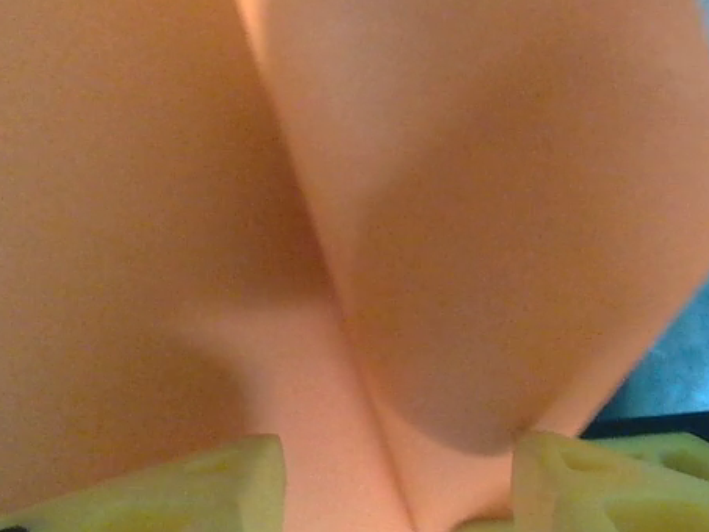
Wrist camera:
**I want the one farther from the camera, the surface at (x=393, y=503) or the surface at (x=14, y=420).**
the surface at (x=393, y=503)

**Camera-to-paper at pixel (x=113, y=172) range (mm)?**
74 millimeters

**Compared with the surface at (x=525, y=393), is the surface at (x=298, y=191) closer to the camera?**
yes

